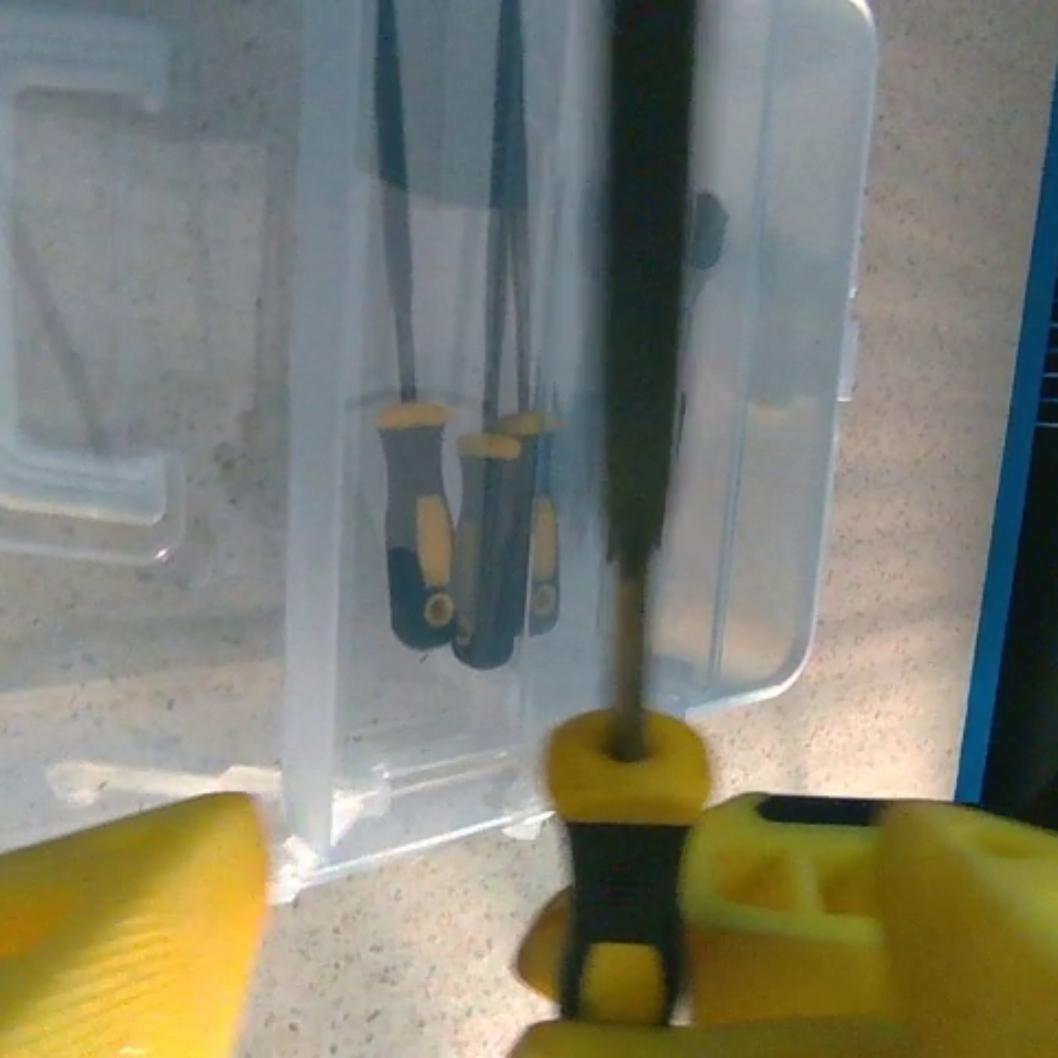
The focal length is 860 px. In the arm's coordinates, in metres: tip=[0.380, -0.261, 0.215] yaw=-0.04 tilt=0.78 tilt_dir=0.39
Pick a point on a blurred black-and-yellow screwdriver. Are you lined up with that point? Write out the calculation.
Blurred black-and-yellow screwdriver: at (622, 860)
Where the gripper would land, going straight down: (567, 843)
Offset right in the picture ≈ 0.001 m
Offset up in the picture ≈ 0.001 m
Picture right, in the arm's axes = (cos(yaw), sin(yaw)) = (cos(-0.04), sin(-0.04)) = (0.999, -0.040)
Picture up, in the arm's axes = (-sin(yaw), cos(yaw)) = (0.040, 0.999)
Move = offset right × picture right + offset up × picture up = 0.001 × (0.999, -0.040) + 0.001 × (0.040, 0.999) = (0.001, 0.001) m
Goal = tip + move = (0.380, -0.261) + (0.001, 0.001) = (0.381, -0.260) m
Length of the move = √(0.001² + 0.001²) = 0.001 m
Lined up (within 0.02 m)? 0.001 < 0.02, so yes
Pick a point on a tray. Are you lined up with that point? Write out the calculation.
Tray: at (787, 331)
Where the gripper would land, going straight down: (567, 843)
Offset right in the picture ≈ 0.249 m
Offset up in the picture ≈ 0.068 m
Picture right, in the arm's axes = (cos(yaw), sin(yaw)) = (cos(-0.04), sin(-0.04)) = (0.999, -0.040)
Picture up, in the arm's axes = (-sin(yaw), cos(yaw)) = (0.040, 0.999)
Move = offset right × picture right + offset up × picture up = 0.249 × (0.999, -0.040) + 0.068 × (0.040, 0.999) = (0.251, 0.058) m
Goal = tip + move = (0.380, -0.261) + (0.251, 0.058) = (0.631, -0.203) m
Length of the move = √(0.251² + 0.058²) = 0.258 m
Lined up (within 0.02 m)? 0.258 ≥ 0.02, so no
